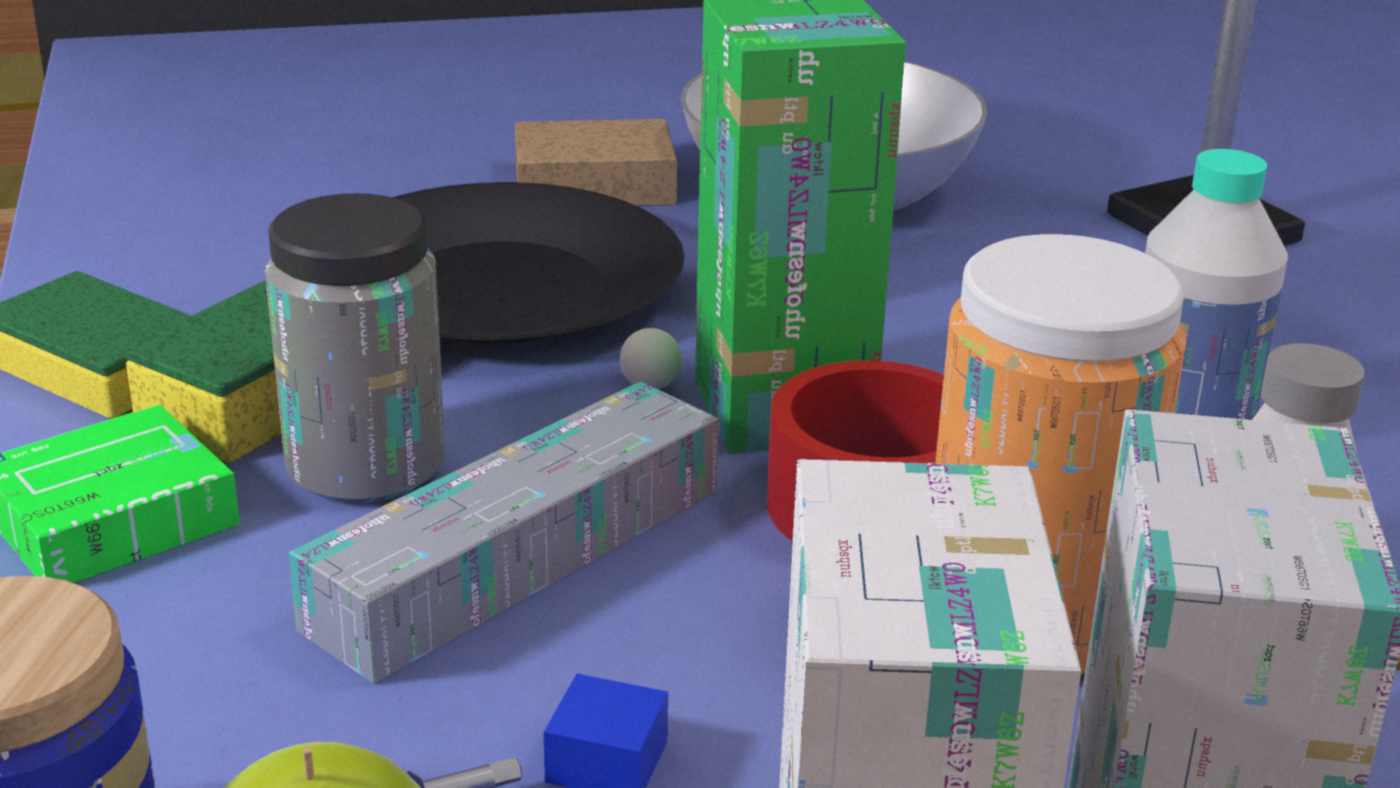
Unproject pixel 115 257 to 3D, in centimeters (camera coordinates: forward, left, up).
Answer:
(101.9, 32.1, 7.5)

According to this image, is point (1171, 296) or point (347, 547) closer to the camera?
point (1171, 296)

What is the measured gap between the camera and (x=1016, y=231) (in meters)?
1.076

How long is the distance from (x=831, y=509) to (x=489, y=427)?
1.195 feet

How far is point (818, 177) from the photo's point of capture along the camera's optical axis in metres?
0.791

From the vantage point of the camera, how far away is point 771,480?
2.608 ft

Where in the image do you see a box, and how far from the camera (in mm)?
(112, 495), 757 mm

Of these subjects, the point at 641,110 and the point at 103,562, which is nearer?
the point at 103,562

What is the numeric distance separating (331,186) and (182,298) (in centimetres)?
16.3

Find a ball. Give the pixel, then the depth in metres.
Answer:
[651, 358], 0.881 metres

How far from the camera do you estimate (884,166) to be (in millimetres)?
795

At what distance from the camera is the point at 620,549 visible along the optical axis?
0.779 m

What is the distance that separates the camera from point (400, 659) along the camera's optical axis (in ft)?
2.302

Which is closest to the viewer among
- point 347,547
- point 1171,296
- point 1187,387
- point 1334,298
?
point 1171,296

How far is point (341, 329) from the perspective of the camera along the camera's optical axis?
0.758m

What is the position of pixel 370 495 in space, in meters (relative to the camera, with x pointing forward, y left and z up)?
(0.798, 0.142, -0.044)

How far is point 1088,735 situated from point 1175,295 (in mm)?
167

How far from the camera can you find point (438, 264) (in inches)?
39.78

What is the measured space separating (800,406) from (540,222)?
0.291m
